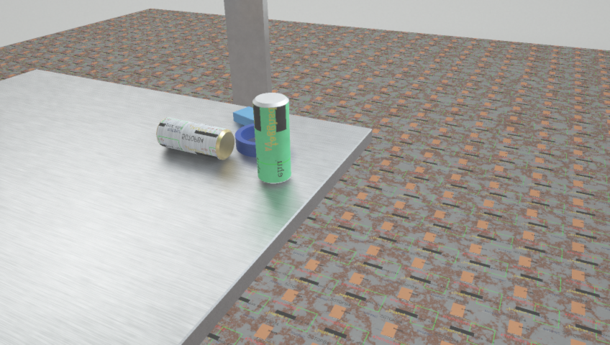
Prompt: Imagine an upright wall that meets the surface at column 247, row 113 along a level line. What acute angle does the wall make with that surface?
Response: about 89°

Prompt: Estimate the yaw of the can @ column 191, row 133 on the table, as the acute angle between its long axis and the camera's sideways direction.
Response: about 26°

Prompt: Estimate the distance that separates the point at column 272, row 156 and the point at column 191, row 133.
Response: about 18 cm

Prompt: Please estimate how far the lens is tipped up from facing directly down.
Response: about 61°

